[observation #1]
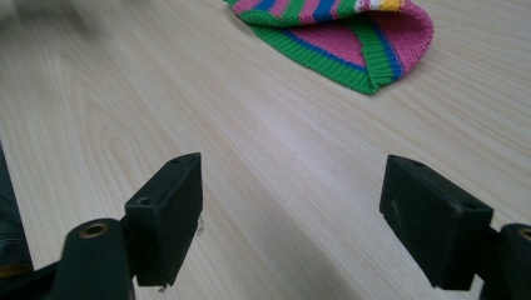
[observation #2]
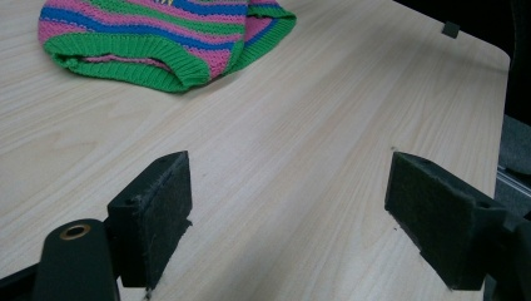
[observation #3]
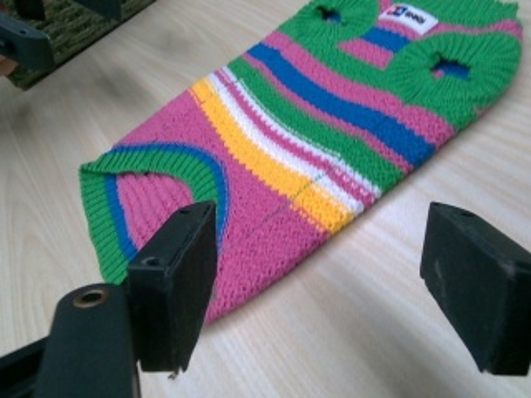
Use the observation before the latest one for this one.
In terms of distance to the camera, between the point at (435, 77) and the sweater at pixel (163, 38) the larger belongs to the point at (435, 77).
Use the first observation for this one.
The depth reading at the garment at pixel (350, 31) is 23.5 cm.
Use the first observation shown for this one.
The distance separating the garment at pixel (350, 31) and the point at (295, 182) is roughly 14.9 cm.
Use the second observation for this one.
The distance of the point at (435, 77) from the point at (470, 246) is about 29.0 cm.
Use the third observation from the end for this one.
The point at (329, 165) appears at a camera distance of 17.4 cm.
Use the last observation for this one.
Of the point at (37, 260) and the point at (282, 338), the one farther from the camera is the point at (37, 260).
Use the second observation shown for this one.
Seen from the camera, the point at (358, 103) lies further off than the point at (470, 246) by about 17.9 cm.
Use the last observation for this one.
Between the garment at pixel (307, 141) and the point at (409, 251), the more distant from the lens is the garment at pixel (307, 141).
